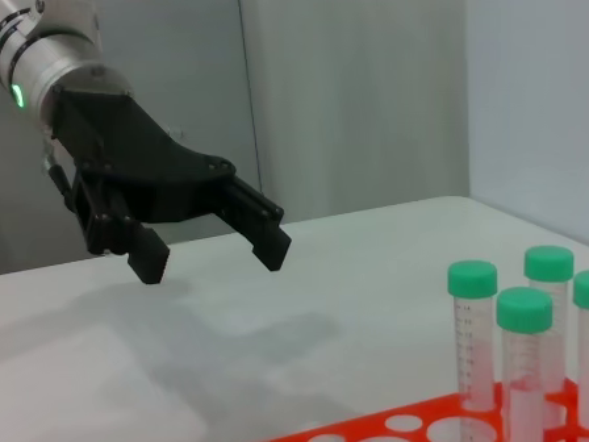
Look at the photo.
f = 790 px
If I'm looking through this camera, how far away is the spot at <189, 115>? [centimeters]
~213.2 cm
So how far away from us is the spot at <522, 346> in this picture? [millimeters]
~324 mm
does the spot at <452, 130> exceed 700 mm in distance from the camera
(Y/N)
Y
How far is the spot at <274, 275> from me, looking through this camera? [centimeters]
~73.1 cm
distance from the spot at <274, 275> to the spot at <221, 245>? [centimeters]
~11.9 cm
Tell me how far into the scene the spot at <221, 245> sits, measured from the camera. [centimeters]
~83.2 cm
